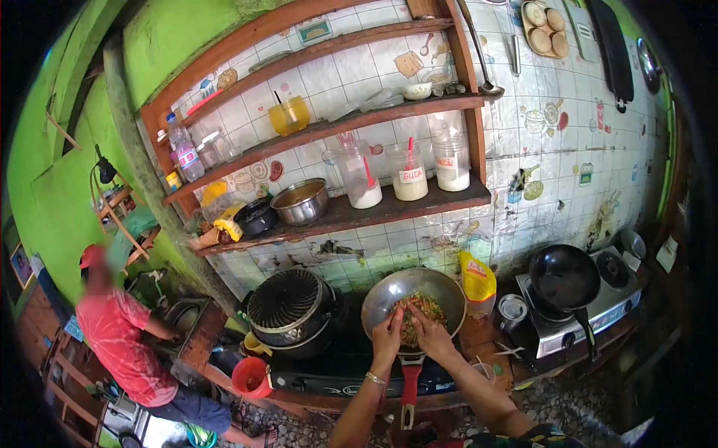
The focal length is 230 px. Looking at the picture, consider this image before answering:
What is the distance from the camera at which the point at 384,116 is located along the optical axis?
16.55 inches

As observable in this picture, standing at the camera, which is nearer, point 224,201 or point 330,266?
point 224,201

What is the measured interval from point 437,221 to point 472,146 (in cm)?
27.9

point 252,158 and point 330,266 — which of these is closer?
point 252,158

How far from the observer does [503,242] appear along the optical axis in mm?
762

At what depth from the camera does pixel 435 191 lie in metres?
0.57

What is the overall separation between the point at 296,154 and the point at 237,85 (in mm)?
281

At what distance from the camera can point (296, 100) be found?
50.7 centimetres

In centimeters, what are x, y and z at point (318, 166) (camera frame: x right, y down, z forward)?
(-10.5, -19.5, 66.7)

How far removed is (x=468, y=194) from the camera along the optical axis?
0.52 m

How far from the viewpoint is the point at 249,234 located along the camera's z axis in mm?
653

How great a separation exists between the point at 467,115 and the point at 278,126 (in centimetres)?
49.6

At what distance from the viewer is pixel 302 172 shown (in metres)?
0.69

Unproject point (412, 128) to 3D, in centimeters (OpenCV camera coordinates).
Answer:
(16.6, -28.4, 57.6)

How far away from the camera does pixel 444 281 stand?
2.281ft

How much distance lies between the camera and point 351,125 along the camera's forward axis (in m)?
0.44

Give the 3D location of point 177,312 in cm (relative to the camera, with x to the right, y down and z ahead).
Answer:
(-115.4, 53.7, 111.2)

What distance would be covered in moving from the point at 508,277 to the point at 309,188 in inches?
35.90

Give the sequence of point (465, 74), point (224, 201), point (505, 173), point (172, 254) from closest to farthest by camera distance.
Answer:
point (465, 74) < point (505, 173) < point (224, 201) < point (172, 254)

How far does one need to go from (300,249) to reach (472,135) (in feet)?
2.36

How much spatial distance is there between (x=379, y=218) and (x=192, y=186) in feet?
1.94

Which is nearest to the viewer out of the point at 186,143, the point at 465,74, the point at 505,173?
the point at 465,74
